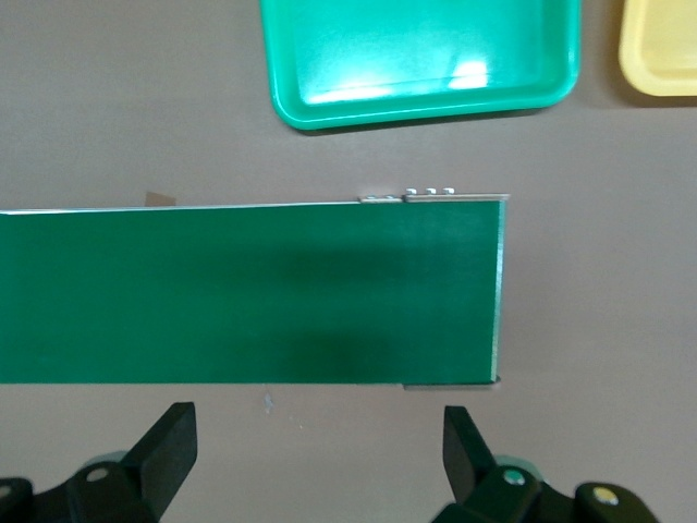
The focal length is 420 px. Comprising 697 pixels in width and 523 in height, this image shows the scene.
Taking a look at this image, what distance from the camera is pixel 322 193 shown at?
0.391 meters

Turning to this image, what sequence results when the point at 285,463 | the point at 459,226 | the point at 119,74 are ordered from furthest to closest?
1. the point at 285,463
2. the point at 119,74
3. the point at 459,226

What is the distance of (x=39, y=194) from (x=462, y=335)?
1.362 feet

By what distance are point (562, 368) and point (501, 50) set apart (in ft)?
0.998

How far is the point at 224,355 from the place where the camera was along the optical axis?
0.350 metres

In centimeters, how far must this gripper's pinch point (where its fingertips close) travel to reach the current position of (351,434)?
30.2

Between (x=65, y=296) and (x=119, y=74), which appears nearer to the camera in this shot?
(x=65, y=296)

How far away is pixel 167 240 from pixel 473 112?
0.892 feet

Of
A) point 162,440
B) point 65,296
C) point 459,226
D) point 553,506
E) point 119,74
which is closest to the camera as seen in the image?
point 553,506

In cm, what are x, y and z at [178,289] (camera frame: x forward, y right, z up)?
(34.1, -14.1, -2.1)

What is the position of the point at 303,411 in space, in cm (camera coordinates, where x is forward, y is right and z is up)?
(43.8, -5.0, -15.4)

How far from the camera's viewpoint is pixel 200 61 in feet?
1.220

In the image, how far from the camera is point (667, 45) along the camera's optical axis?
35.1 cm

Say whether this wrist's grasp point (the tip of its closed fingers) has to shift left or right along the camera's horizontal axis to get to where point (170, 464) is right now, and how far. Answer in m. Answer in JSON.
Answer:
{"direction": "left", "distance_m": 0.045}

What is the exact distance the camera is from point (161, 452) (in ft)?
0.400

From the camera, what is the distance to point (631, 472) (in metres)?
0.436

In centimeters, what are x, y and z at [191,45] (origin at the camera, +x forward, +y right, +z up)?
(37.0, -14.2, 19.3)

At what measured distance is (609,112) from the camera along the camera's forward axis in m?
0.365

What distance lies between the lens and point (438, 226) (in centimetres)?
32.4

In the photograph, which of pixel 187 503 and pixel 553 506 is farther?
pixel 187 503

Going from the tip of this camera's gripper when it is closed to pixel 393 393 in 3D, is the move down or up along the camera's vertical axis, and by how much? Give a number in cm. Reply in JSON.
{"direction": "down", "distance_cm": 7.4}

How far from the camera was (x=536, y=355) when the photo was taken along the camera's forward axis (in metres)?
0.415

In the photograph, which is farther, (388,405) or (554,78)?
(388,405)

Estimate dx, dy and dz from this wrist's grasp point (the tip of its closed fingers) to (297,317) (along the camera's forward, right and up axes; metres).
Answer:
(0.178, -0.032, 0.016)

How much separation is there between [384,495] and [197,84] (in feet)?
1.492

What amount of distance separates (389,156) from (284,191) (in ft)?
0.333

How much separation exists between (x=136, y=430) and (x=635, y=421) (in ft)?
1.713
